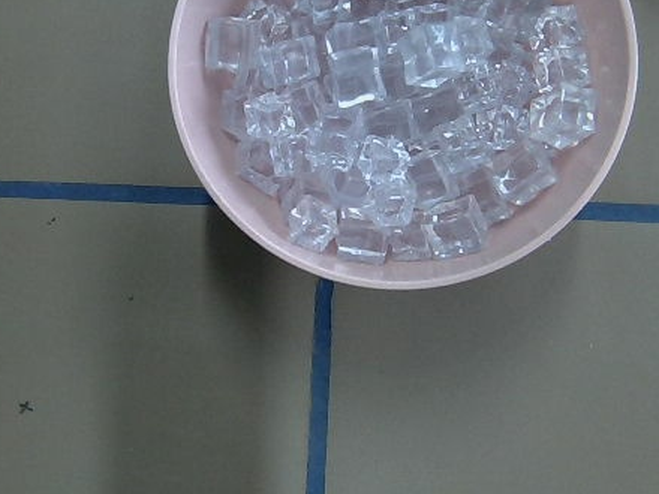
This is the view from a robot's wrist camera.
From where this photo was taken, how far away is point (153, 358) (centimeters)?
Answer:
Roughly 39.0 centimetres
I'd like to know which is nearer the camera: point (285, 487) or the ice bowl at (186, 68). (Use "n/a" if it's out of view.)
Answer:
The ice bowl at (186, 68)
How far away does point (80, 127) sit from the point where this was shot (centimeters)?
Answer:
Roughly 39.9 centimetres
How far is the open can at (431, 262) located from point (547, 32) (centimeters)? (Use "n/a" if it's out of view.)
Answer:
n/a
